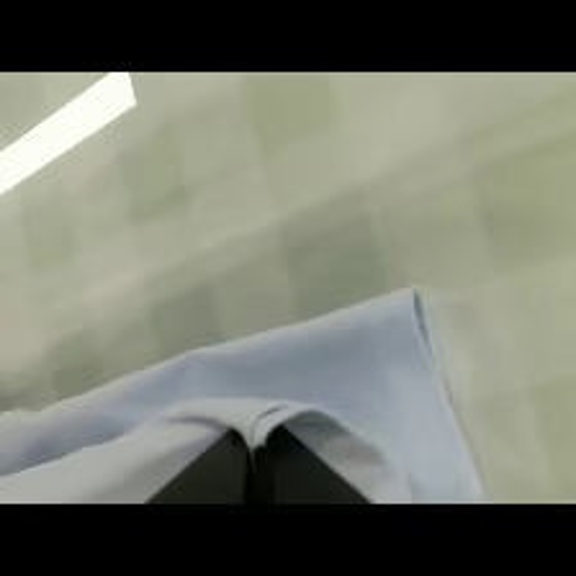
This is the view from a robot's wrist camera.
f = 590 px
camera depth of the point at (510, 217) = 8.1 inches
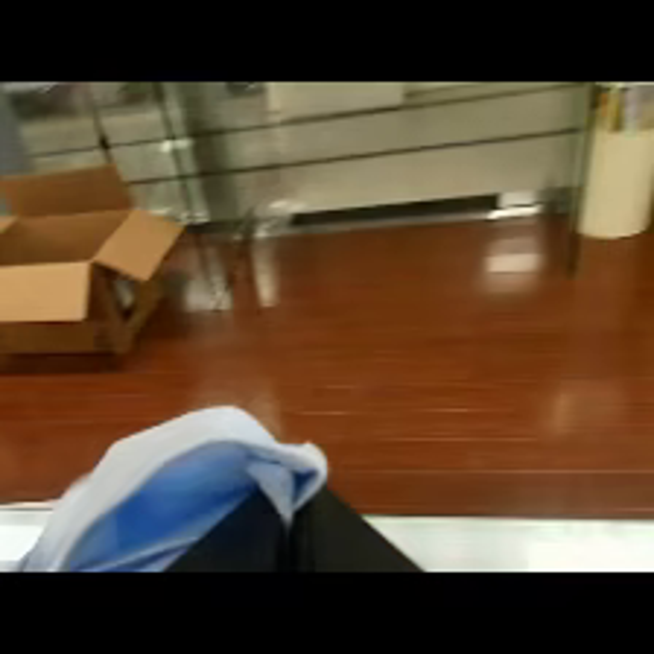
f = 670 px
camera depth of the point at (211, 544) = 5.6 inches
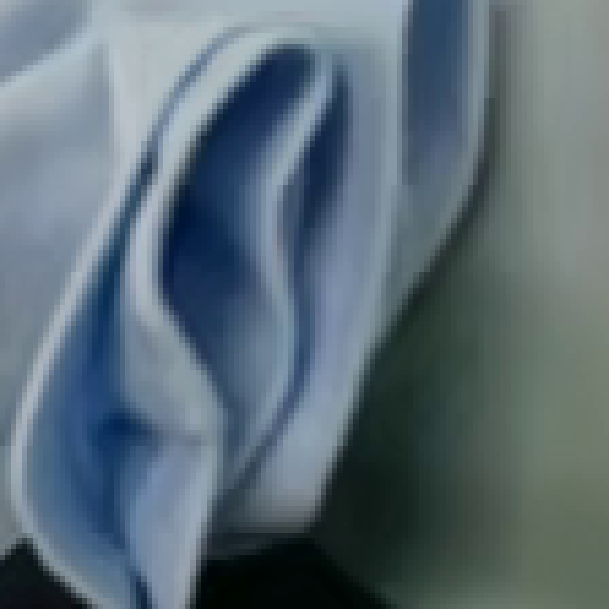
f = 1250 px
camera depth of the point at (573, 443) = 5.0 inches
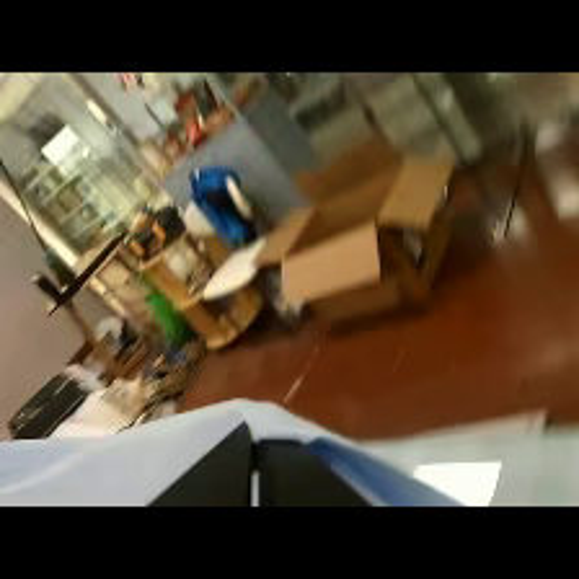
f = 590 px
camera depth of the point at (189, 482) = 5.6 inches
